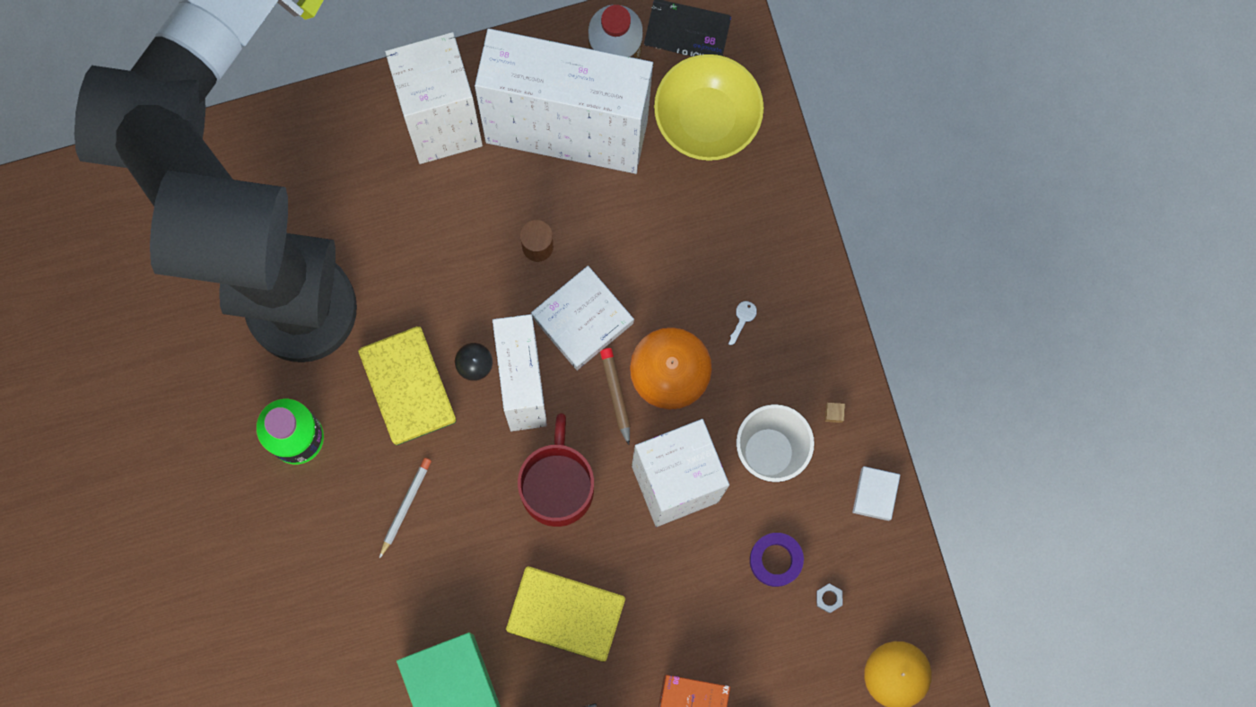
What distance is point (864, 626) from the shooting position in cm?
227.3

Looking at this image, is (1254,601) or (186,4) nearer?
(186,4)

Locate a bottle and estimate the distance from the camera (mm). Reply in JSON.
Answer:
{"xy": [616, 31], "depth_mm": 2231}

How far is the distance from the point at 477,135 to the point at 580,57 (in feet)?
0.678

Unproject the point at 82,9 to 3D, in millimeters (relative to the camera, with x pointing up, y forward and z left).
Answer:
(473, 3020, 750)

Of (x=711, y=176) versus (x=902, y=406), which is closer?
(x=711, y=176)

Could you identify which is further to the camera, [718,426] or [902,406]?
[902,406]

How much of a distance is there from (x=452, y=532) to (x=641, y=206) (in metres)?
0.398

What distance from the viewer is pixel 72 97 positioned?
300.1cm

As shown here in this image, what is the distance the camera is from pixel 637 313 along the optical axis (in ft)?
7.611

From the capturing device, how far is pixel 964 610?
2912 mm

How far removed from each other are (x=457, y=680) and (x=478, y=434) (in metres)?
0.269

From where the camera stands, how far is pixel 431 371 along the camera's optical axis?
2.283m

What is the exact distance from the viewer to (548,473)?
2.288 m

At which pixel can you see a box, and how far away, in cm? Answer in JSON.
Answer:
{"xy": [435, 97], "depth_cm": 215.2}

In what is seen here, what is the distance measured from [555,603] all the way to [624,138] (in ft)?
1.565

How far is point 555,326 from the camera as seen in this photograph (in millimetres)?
2288

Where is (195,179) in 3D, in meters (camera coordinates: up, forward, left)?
(0.143, 1.803, 0.355)

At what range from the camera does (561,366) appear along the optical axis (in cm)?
231.0
